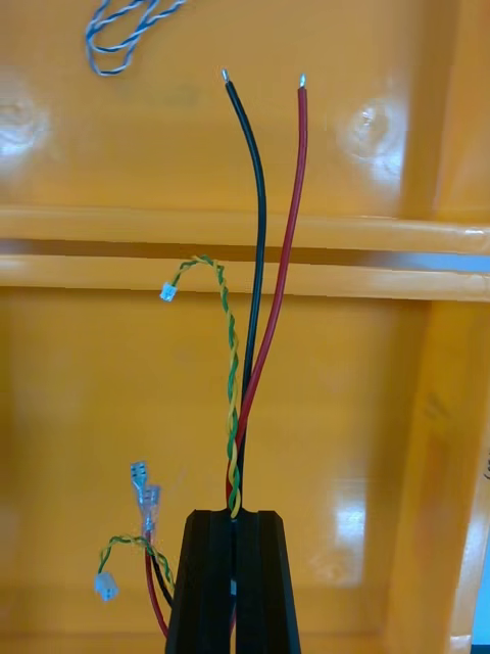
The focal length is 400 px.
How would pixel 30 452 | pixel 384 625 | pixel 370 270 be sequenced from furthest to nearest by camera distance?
pixel 384 625 → pixel 30 452 → pixel 370 270

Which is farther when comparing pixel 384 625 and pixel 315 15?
pixel 384 625

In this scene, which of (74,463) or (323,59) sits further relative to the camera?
(74,463)

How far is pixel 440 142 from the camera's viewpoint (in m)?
0.24

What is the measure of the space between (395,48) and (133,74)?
0.15 metres

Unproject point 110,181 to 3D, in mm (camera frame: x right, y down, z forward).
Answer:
(-76, -87, 242)

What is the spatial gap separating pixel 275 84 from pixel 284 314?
0.453 ft

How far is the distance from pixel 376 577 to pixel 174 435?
0.20m

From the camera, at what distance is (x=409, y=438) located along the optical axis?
0.935ft

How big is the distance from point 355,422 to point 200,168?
19.7 centimetres

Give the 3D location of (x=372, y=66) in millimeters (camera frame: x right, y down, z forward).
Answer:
(81, -154, 237)

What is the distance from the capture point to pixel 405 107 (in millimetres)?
242

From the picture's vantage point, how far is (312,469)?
0.941 feet

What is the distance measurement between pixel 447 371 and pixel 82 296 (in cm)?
23.3

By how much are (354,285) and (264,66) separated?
0.14 metres

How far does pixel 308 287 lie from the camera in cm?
19.6

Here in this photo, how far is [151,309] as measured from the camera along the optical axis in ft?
0.84

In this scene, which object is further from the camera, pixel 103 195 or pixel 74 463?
pixel 74 463

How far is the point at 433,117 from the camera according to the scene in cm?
24.3

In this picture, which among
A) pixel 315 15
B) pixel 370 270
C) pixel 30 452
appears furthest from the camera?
pixel 30 452

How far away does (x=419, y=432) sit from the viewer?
27.6cm

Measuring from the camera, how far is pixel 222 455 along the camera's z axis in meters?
0.28

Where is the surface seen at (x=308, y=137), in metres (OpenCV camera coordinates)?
(0.044, -0.115, 0.243)
